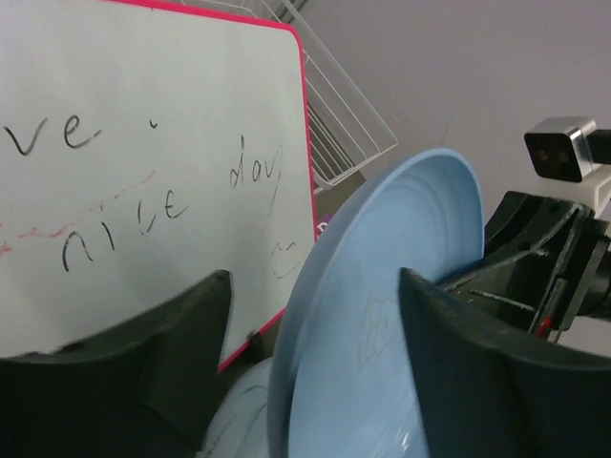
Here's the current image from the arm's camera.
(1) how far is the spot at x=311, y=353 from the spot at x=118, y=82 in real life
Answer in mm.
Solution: Approximately 200 millimeters
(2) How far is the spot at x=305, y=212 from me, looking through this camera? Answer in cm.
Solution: Approximately 44.1 centimeters
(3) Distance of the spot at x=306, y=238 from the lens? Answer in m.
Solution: Approximately 0.450 meters
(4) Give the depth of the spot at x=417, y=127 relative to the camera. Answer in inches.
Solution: Approximately 29.4 inches
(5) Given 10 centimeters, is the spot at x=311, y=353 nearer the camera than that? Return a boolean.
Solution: False
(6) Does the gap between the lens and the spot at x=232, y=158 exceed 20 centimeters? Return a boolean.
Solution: True
